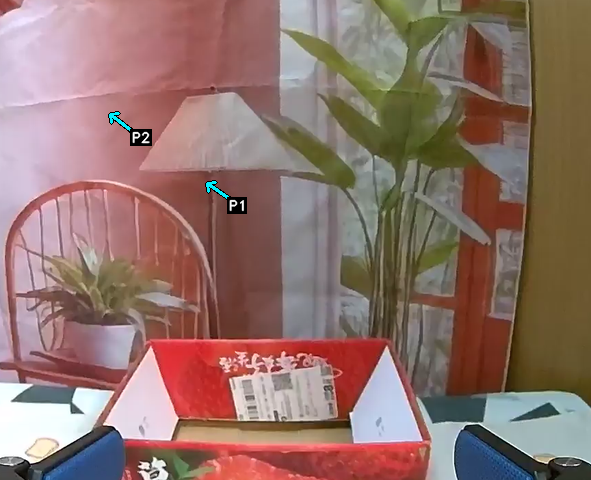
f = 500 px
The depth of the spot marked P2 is 79.1 cm.
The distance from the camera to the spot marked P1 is 80.6 cm.
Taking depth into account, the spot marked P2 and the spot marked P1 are 20.3 cm apart.
